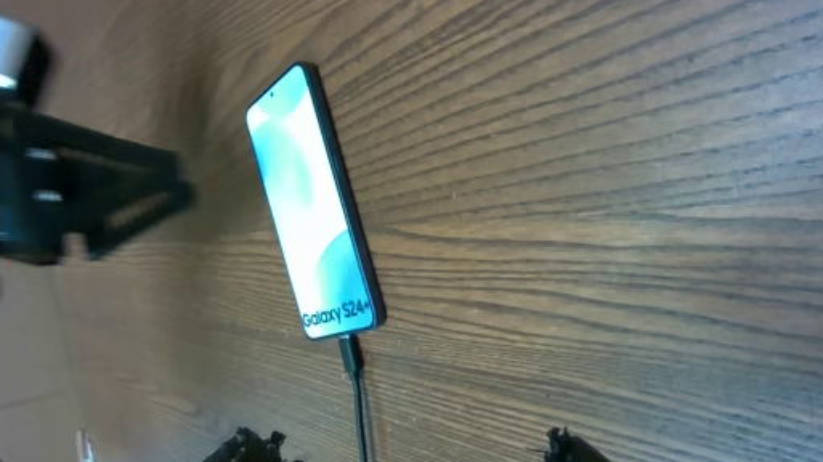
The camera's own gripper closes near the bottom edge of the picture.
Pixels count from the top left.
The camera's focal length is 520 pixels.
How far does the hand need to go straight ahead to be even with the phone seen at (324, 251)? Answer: Something like 214 millimetres.
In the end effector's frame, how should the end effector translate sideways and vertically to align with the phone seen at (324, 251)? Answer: Go 57 millimetres to the left and 47 millimetres down.
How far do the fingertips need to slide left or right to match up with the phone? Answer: That's 57 millimetres to the left.
